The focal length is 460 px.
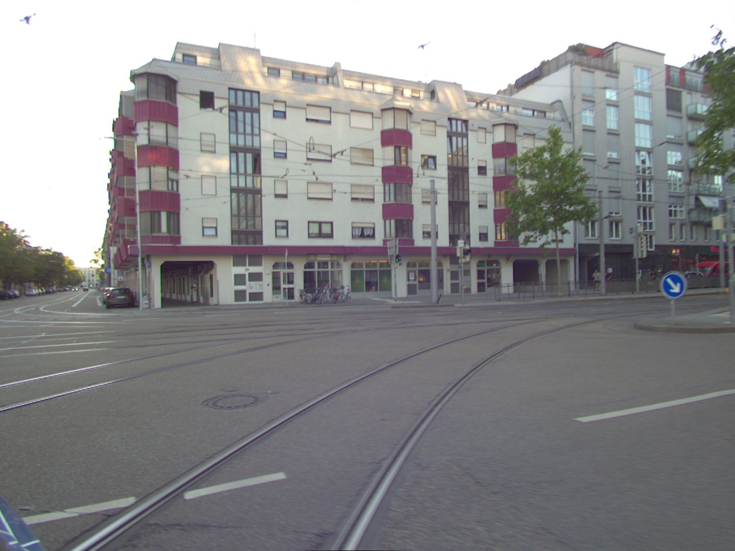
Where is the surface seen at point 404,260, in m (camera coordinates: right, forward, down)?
(2.86, 36.16, -1.18)

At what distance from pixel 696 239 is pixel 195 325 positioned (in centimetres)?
5493

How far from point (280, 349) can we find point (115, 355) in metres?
3.41

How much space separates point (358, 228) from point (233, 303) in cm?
1079

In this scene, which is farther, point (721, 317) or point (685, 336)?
point (721, 317)

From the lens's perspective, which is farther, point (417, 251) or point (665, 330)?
point (417, 251)

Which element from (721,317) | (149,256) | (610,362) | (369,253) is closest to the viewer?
(610,362)

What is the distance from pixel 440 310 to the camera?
65.3 ft

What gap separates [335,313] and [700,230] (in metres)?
49.9

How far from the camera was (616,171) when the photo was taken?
46057 millimetres

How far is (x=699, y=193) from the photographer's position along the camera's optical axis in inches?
1961

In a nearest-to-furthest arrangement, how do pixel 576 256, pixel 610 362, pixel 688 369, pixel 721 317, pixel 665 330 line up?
pixel 688 369 → pixel 610 362 → pixel 665 330 → pixel 721 317 → pixel 576 256

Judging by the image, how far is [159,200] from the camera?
92.9 ft

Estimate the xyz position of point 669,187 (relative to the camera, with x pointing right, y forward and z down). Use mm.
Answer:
(31948, 49194, -9117)

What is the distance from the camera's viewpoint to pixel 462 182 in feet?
131

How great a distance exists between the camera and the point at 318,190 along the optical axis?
110 feet

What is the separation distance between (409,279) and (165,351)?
2760cm

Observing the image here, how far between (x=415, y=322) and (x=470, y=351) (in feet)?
18.9

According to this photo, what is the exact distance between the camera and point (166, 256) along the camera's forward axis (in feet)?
95.7

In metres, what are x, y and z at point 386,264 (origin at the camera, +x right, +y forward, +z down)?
(1.47, 35.66, -0.83)

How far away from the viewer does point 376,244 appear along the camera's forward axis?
3386 cm

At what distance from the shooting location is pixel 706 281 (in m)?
33.9
